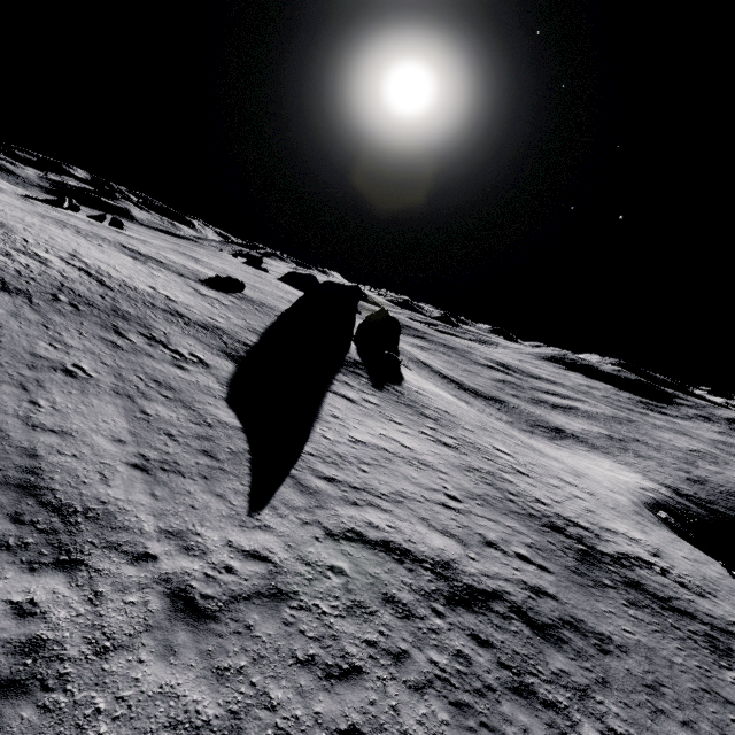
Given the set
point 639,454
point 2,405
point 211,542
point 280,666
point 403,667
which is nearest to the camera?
point 280,666

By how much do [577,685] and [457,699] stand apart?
375cm

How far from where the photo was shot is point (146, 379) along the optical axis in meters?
14.2

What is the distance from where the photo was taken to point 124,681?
18.5ft

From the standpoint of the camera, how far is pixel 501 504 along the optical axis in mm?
16844

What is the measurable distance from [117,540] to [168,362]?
1009 cm

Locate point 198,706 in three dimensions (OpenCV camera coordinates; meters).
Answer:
(-2.63, 5.28, 5.71)

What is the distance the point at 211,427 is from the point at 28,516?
5.96 m

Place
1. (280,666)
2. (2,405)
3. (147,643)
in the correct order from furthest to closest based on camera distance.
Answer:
(2,405) > (280,666) > (147,643)

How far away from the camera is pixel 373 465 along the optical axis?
15.7 metres

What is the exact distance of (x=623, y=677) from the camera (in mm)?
9797

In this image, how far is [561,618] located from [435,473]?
719 cm

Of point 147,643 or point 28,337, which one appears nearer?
point 147,643

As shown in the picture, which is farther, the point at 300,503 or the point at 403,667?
the point at 300,503

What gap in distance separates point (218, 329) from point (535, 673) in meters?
22.9

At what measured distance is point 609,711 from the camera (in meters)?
8.58

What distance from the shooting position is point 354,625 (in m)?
8.08

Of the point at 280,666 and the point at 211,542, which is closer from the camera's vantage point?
the point at 280,666

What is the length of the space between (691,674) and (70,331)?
79.5 ft

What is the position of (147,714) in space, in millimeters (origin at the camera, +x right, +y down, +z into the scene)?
(-3233, 5107, 5402)

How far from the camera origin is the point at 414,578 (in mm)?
10164

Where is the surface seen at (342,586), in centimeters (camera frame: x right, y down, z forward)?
(-60, 535, 899)

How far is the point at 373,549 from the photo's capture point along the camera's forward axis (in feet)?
35.1
